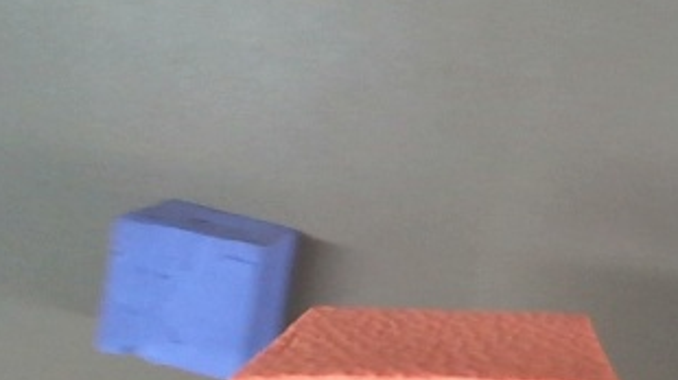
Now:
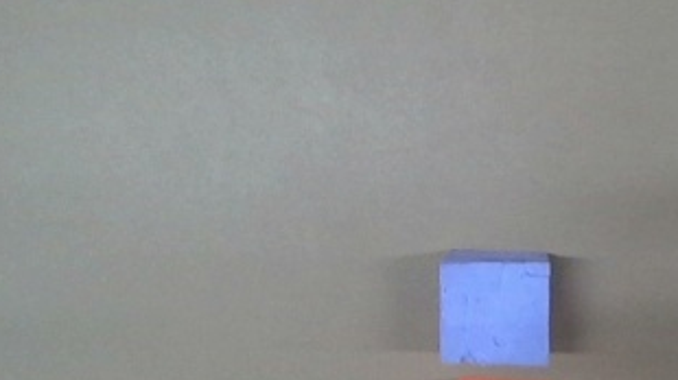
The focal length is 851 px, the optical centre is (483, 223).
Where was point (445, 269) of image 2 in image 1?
[118, 224]
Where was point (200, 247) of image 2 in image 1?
out of view
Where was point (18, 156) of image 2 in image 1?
out of view
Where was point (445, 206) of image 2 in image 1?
[173, 139]
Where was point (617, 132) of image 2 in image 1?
[414, 89]
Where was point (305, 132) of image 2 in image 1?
[5, 0]
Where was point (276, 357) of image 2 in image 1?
out of view
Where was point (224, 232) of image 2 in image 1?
out of view
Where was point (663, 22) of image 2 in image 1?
out of view
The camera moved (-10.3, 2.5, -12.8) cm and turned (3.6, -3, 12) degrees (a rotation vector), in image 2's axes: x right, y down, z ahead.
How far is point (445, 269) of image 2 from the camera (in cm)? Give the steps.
In image 1: (118, 224)
Lens distortion: small
With the camera's turn undone = (118, 224) rotated by (-3.6, 3, -12) degrees = (181, 347)
Disparity in x = 181 - 445 = -264 px
Pixels from centre = 181 - 483 = -302 px
Depth = (focal length * move right - pixels from centre * move ahead) / disparity = (851 * (-10.3) - (-302) * (-12.8)) / (-264) = (-8765.3 - 3865.6) / (-264) = -12630.9 / (-264) = 47.8 cm
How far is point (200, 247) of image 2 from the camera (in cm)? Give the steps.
In image 1: out of view, so can't triangulate
Depth ~ 54.5 cm
